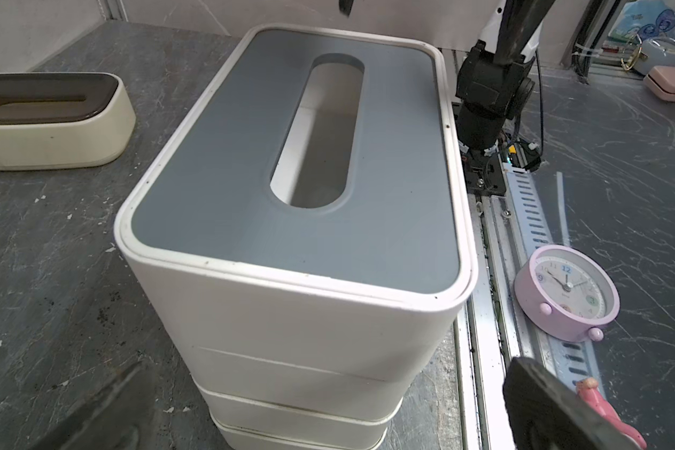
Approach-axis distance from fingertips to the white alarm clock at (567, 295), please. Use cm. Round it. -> The white alarm clock at (567, 295): 21 centimeters.
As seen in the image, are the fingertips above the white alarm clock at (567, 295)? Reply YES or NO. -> NO.
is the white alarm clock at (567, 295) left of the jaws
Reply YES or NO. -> NO.
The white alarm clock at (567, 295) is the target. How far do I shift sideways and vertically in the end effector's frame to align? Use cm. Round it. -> You'd move 23 centimeters right and 16 centimeters down.
